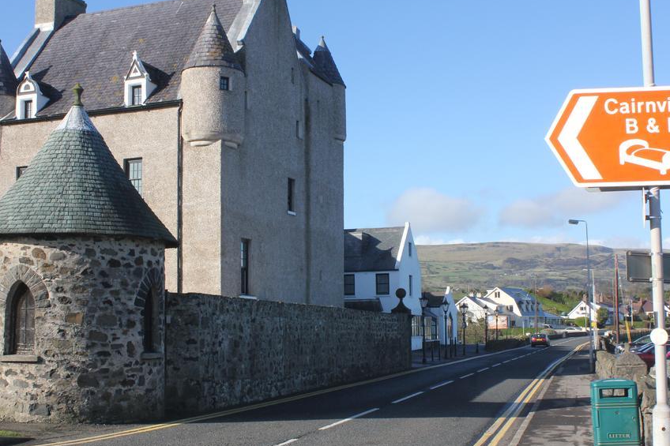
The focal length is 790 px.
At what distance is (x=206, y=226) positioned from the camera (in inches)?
1152

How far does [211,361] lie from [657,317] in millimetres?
14746

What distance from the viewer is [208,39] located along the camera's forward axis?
2930 cm

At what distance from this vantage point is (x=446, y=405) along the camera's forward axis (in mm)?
21515

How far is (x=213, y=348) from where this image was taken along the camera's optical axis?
20309 mm

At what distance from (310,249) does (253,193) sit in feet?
18.7

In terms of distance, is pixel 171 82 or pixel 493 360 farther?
pixel 493 360

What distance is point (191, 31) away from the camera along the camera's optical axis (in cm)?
3385

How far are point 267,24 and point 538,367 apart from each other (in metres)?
22.5

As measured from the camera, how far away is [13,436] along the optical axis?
48.0 ft

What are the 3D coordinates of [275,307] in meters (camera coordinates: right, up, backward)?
(-1.80, -2.56, -23.96)

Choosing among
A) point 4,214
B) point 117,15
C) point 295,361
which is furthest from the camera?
point 117,15

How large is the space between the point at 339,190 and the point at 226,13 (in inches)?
406

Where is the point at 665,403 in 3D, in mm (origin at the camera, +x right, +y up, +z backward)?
(2882, -1577, -6821)

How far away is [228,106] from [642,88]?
2396 centimetres

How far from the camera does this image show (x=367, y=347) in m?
33.4

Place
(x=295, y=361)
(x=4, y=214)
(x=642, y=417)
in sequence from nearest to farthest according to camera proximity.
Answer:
1. (x=642, y=417)
2. (x=4, y=214)
3. (x=295, y=361)

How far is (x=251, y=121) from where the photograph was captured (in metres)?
31.2

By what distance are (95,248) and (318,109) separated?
854 inches

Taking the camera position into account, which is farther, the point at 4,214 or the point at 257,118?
the point at 257,118

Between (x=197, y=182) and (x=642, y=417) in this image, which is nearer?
(x=642, y=417)

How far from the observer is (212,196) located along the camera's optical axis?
29177 millimetres

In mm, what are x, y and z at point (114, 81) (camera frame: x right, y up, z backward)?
(-9108, 5854, -33113)
